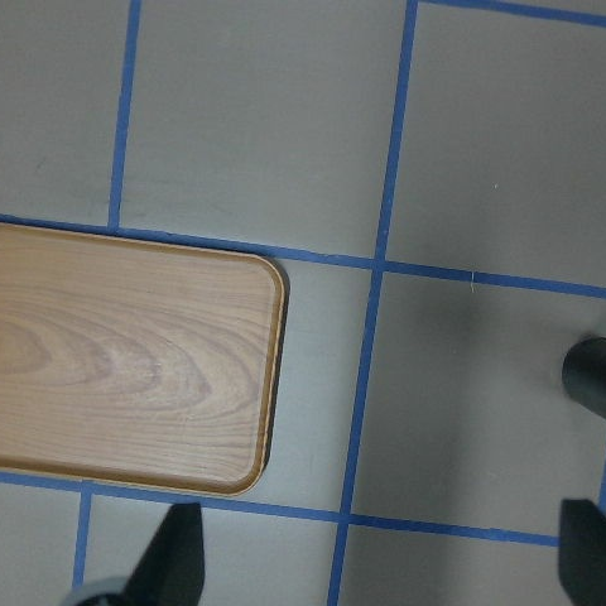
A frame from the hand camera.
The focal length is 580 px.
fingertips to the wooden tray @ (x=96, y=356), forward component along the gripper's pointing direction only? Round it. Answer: Around 37 cm.
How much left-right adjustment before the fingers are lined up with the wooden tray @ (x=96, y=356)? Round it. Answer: 23 cm to the left.
